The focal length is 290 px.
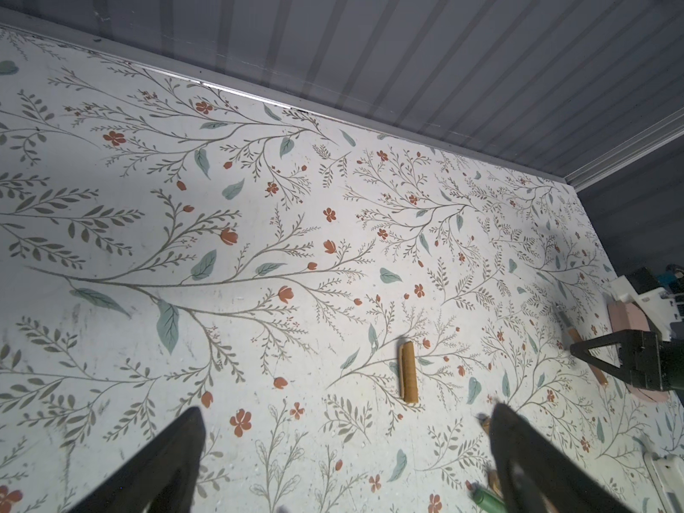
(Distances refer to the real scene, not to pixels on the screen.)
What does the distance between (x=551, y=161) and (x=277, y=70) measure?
2.186 ft

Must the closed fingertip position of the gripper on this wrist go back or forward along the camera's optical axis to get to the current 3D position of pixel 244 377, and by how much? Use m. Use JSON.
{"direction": "forward", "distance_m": 0.140}

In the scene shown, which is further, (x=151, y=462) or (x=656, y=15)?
(x=656, y=15)

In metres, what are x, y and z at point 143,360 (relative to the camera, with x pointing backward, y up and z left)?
(-0.210, -0.071, 0.144)

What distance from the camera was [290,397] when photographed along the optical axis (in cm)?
24.5

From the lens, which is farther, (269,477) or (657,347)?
(657,347)

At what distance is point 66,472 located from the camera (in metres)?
0.174

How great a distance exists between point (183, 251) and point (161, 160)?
89 mm

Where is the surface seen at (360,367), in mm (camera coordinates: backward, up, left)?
(-283, -103, -18)

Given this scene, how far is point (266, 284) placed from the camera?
0.894 ft

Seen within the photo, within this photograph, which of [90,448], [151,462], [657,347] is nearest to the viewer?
[151,462]

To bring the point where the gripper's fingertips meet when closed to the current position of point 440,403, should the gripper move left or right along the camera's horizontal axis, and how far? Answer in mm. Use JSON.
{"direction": "right", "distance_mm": 106}

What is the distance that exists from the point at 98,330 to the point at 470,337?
0.376 meters

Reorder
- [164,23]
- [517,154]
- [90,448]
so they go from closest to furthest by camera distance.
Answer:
[90,448] < [164,23] < [517,154]

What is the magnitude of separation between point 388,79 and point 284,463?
1.478 ft

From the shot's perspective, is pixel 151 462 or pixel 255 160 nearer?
pixel 151 462

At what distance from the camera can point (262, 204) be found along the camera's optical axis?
30.2 centimetres

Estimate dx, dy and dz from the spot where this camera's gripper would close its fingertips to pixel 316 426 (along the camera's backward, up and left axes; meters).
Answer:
(-0.150, -0.085, 0.023)

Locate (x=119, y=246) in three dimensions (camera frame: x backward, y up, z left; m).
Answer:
(-0.230, 0.007, 0.176)

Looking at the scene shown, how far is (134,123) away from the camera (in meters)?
0.273

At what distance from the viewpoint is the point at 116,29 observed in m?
0.302

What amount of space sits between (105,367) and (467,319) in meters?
0.372

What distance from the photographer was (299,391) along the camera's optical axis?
9.83 inches

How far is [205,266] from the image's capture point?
9.99 inches

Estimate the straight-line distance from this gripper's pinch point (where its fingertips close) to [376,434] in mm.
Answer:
202

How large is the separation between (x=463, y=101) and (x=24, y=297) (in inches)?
22.39

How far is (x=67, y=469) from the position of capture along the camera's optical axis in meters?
0.175
